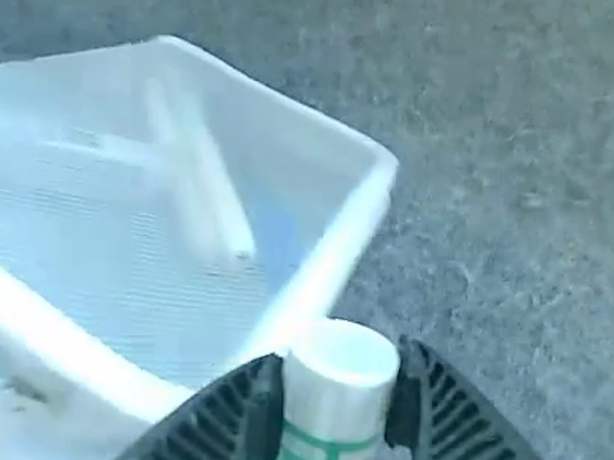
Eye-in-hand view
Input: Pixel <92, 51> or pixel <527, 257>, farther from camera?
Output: pixel <92, 51>
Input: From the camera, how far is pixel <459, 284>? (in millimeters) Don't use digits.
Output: two hundred ninety-four millimetres
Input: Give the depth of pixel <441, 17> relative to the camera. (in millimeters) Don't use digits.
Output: three hundred thirty-four millimetres
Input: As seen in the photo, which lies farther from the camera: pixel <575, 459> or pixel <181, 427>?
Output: pixel <575, 459>
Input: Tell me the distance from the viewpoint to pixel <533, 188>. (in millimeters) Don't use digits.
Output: three hundred two millimetres
